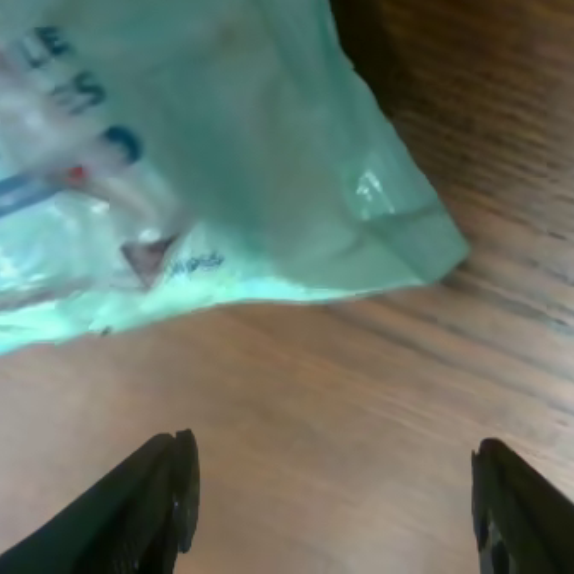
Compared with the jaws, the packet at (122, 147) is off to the left.
